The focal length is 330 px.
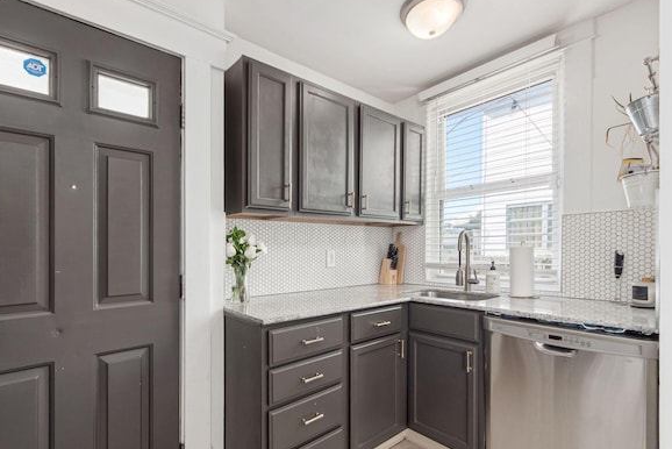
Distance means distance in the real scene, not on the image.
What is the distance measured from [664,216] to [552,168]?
5.81 feet

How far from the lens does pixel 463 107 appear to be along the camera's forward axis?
2.77m

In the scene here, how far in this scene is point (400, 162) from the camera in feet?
8.83

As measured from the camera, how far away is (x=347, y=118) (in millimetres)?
2298

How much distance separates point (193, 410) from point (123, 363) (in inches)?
17.6

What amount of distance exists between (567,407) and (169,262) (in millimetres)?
2028

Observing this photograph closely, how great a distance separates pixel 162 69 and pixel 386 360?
2.05 m

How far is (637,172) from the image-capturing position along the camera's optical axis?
1.63 meters

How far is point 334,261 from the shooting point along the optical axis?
8.82 ft

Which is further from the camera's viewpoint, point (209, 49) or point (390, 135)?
point (390, 135)

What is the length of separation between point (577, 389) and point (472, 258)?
1.23 metres

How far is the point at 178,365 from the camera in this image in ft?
5.39

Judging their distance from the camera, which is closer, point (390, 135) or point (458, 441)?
point (458, 441)

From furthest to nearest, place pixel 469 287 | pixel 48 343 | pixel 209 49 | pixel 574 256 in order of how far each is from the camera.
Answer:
pixel 469 287
pixel 574 256
pixel 209 49
pixel 48 343

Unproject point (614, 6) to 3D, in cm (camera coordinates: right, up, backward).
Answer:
(163, 128, -204)

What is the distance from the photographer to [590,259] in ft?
6.79

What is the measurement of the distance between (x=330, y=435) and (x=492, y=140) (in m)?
2.33

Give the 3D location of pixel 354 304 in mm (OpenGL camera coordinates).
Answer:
(103, -467, -1923)

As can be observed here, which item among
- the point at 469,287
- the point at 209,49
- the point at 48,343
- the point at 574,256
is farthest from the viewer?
the point at 469,287

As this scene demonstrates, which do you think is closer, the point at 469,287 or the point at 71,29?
the point at 71,29

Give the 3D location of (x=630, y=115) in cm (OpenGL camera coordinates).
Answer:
(133, 49, -155)

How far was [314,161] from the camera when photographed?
2.11 m

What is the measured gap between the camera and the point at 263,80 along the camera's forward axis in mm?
1869
